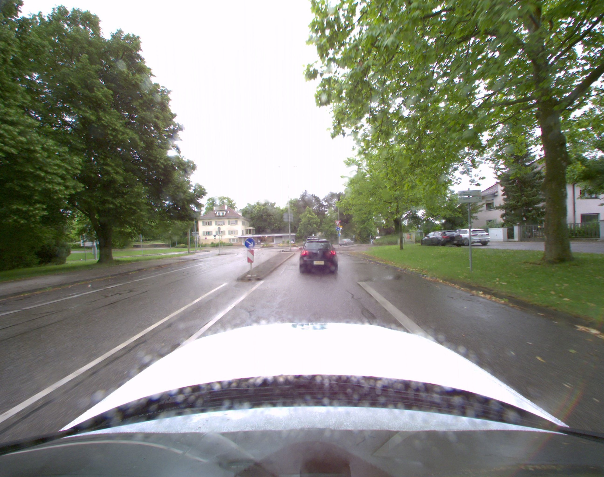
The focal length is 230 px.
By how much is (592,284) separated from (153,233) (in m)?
27.1

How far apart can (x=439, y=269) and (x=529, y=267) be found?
2.56 m

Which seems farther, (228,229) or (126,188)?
(228,229)

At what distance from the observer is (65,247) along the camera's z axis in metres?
24.3

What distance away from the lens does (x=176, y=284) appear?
8356mm

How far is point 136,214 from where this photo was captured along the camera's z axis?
14438 mm

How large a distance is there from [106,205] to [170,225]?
36.1 ft

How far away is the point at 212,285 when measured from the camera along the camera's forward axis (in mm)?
7609

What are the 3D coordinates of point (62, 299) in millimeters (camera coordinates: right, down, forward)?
(-7469, 1874, 6924)

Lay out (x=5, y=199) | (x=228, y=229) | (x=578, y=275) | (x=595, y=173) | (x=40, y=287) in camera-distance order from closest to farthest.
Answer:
(x=578, y=275) → (x=40, y=287) → (x=5, y=199) → (x=595, y=173) → (x=228, y=229)

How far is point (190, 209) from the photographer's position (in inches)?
786

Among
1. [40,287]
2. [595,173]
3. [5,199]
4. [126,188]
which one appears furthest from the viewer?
[595,173]

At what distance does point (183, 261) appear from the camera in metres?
20.3

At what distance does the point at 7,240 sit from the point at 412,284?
22.2 m

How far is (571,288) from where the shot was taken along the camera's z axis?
5235 millimetres

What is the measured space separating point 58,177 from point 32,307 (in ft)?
23.3

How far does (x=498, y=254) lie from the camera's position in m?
10.3

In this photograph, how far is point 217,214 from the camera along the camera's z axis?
74.1 metres

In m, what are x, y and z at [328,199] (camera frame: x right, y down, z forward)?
(7.75, -12.88, 77.41)

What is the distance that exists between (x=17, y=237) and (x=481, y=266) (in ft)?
85.8

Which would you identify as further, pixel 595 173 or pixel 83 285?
pixel 595 173

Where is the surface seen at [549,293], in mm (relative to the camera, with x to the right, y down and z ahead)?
(5535, 1253, 5134)

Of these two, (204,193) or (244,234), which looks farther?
(244,234)
